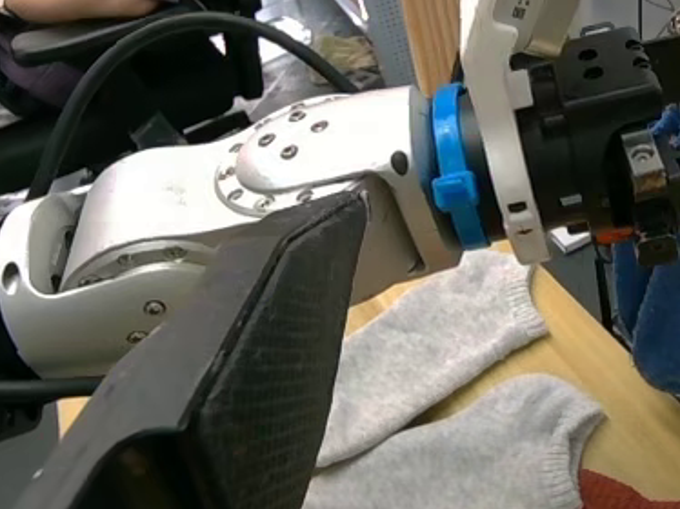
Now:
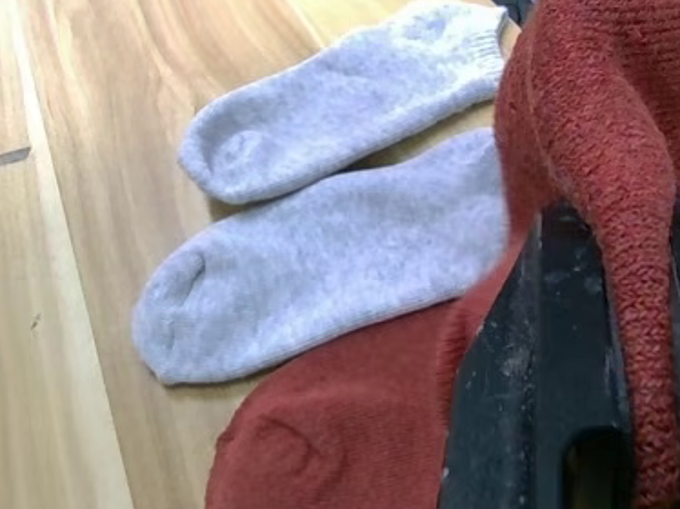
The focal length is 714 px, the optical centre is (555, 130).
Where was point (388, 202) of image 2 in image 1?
[446, 455]
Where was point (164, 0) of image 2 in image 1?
hidden
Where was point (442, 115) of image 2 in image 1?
[487, 364]
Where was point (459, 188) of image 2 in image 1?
[504, 436]
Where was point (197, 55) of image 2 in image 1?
hidden
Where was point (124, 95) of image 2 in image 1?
hidden
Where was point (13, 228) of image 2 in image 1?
hidden
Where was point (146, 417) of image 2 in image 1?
out of view
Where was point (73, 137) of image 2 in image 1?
hidden
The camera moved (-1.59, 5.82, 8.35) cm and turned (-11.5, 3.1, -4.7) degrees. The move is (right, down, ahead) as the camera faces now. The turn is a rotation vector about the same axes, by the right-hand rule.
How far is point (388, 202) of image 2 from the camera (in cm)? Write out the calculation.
In image 1: (446, 455)
Lens distortion: small
Corrected for the turn = (446, 455) rotated by (11.5, -3.1, 4.7) degrees = (395, 286)
Disparity in y = 286 − 202 = 84 px
Pixels from centre = 286 − 130 = 156 px
Depth = (focal length × move down − pixels from centre × move ahead) ÷ disparity = (714 × 5.82 − 156 × 8.35) ÷ 84 = (4155.48 − 1302.6) ÷ 84 = 2852.88 ÷ 84 = 34.0 cm
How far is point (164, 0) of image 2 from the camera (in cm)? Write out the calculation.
In image 1: hidden, so can't triangulate
Depth by eye ≈ 45.3 cm
